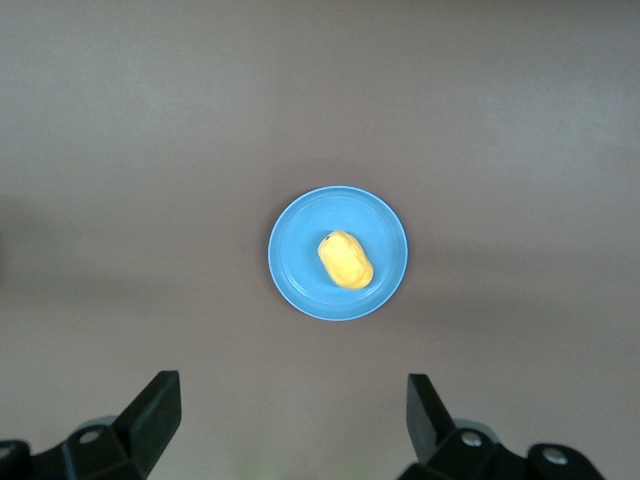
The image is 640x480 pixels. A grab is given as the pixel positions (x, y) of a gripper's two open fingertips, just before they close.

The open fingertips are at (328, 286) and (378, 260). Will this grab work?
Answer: Yes

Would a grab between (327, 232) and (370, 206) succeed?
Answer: No

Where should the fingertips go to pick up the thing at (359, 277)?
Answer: [[320, 272], [368, 245]]

